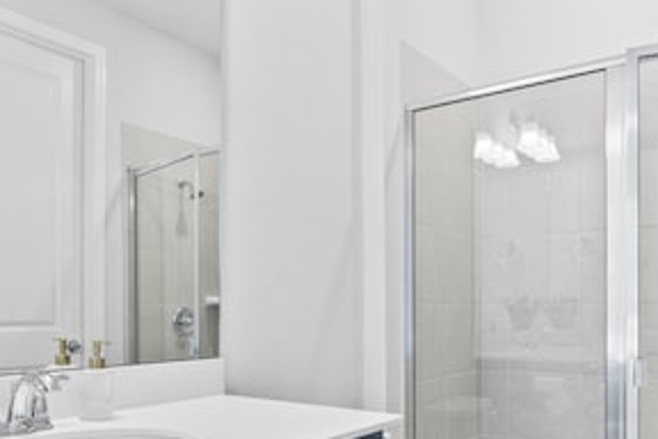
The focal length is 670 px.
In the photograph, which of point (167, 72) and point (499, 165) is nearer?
point (167, 72)

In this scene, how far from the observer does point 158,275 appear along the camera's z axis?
1702 mm

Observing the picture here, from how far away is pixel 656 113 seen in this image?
7.16ft

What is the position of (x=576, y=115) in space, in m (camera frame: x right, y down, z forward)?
(0.80, -0.33, 2.34)

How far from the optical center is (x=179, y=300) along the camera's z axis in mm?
1751

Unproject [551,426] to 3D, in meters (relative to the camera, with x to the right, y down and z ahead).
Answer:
(0.75, 0.71, 2.29)

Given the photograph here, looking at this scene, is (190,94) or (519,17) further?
(519,17)

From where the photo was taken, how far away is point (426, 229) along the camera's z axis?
248cm

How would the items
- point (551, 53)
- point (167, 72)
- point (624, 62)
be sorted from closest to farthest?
1. point (167, 72)
2. point (624, 62)
3. point (551, 53)

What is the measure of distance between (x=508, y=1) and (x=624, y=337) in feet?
5.62

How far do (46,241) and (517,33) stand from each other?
2.39 m

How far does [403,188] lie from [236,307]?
86 centimetres

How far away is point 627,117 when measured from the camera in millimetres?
2166

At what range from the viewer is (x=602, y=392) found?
217 centimetres

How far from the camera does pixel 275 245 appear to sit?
2035mm

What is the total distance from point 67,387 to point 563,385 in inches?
63.9

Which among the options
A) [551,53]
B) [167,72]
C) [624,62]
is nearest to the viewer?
[167,72]

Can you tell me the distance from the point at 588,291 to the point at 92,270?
5.12 feet

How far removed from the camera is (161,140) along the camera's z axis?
176 centimetres

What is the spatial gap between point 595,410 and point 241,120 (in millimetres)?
1441

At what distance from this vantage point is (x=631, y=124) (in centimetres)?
216

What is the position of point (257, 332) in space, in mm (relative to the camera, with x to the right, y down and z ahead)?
(-216, 337, 1938)

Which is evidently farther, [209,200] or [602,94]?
[602,94]
